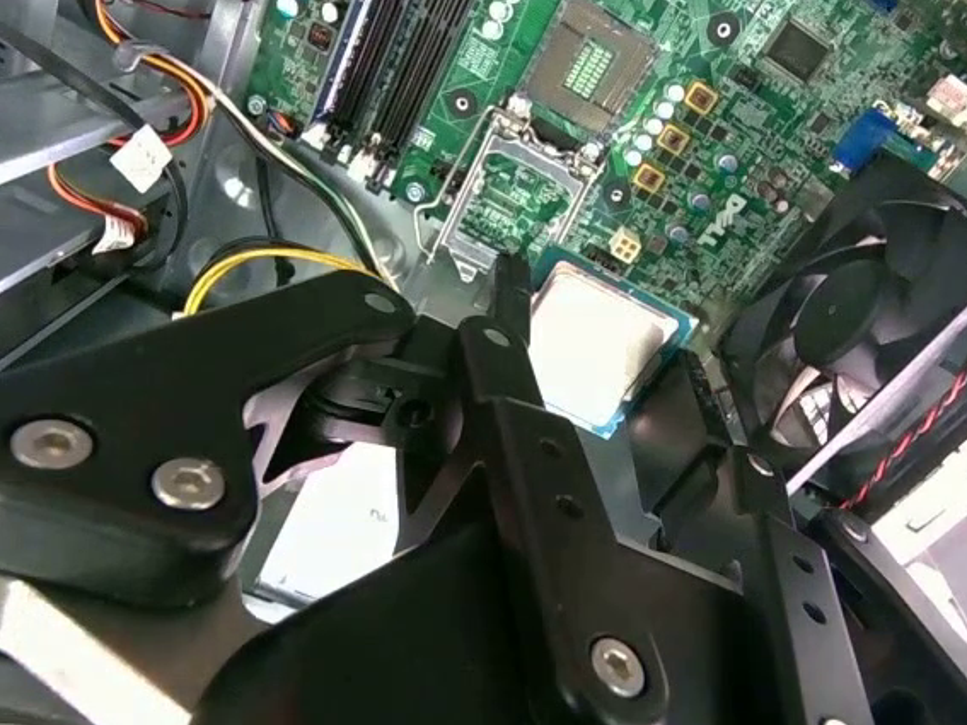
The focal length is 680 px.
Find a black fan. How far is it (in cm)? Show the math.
Pixel: (892, 261)
Edges: (738, 414), (954, 198)
Size in the image = √((954 - 738)² + (414 - 198)²) = 305 px
Real size ≈ 9.3 cm
Depth = focal length × real size / size in the image = 680 × 9.3 / 305 = 20.7 cm
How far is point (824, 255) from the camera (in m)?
0.247
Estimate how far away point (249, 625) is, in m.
0.065
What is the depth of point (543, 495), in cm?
7.9
